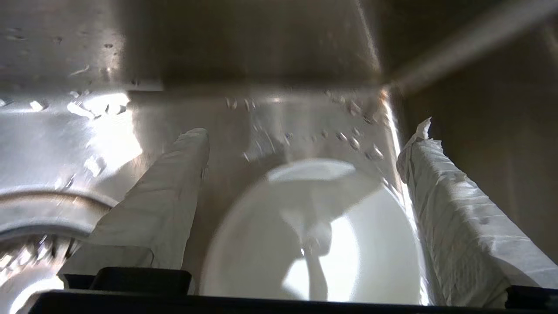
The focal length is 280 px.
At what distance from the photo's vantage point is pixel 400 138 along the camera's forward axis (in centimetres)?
26.2

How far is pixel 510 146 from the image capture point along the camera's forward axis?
18.0 centimetres

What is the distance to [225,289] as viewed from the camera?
183 millimetres

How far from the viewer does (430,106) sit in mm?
220

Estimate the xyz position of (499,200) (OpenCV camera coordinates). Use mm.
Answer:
(147, 29, 187)

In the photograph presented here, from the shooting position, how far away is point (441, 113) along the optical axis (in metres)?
0.215

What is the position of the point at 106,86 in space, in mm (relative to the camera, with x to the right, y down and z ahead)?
(-114, -46, 181)

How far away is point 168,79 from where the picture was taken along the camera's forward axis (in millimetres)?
189

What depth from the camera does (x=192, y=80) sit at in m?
0.192

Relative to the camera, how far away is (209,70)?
196 mm

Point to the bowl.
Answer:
[314,244]
